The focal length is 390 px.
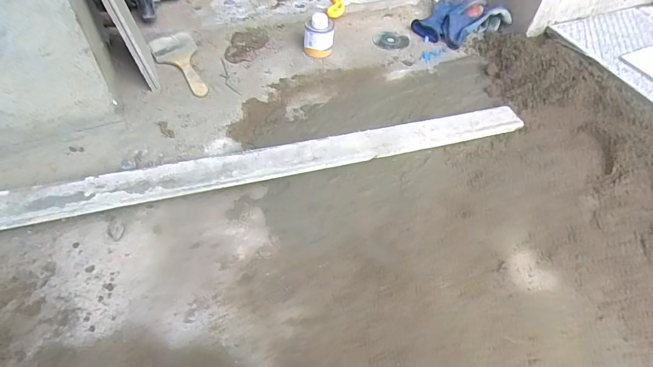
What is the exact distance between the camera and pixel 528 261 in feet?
2.087

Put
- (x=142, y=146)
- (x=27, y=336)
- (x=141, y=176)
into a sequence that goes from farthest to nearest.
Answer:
(x=142, y=146), (x=141, y=176), (x=27, y=336)

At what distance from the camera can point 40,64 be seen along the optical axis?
569 millimetres

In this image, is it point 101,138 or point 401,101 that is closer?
point 101,138

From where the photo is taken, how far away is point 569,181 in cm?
73.8

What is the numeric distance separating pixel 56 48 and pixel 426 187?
2.065 feet

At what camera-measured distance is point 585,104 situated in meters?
0.814

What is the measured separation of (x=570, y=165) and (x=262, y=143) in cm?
59.8

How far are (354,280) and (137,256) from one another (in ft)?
1.104

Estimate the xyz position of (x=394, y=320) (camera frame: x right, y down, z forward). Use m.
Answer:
(0.100, 0.201, 0.572)

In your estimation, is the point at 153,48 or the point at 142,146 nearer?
the point at 142,146

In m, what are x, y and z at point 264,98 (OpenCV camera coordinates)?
(-0.125, -0.173, 0.794)

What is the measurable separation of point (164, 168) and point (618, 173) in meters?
0.822

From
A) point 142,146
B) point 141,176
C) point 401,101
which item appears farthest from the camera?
point 401,101

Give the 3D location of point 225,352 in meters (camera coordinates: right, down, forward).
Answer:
(-0.137, 0.230, 0.531)

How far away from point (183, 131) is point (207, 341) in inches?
15.02

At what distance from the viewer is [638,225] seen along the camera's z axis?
0.686 meters

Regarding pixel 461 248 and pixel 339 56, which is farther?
pixel 339 56

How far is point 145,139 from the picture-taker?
71.4cm

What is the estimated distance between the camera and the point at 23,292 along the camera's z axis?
0.553 meters

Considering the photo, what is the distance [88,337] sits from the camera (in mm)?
535

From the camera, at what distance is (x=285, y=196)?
68.9cm

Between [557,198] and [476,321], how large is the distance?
300mm
